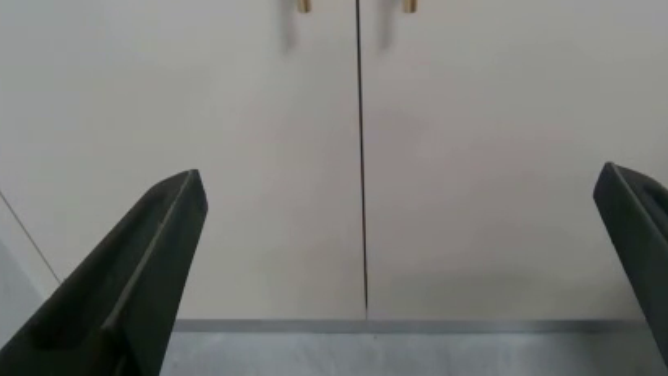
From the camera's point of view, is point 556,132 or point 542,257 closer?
point 556,132

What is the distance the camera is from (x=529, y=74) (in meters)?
0.403

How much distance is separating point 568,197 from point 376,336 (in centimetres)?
34.5

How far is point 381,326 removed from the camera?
71.5 cm

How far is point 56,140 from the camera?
1.517ft

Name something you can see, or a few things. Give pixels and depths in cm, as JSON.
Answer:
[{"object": "closed cabinet doors", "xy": [496, 119], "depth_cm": 43.2}]

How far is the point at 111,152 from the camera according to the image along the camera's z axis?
1.529ft

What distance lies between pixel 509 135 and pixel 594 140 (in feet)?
0.248

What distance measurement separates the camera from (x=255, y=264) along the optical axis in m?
0.557

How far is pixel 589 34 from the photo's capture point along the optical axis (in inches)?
15.01

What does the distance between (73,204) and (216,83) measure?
0.670ft

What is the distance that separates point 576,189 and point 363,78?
0.231 m

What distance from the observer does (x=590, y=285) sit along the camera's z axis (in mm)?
575

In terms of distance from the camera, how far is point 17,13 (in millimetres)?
389

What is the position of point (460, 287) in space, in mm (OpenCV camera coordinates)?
(141, 110, 576)

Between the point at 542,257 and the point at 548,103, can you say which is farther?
the point at 542,257

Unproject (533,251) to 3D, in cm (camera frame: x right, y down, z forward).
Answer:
(20.8, 6.6, 53.7)

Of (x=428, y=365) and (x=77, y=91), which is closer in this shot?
(x=77, y=91)
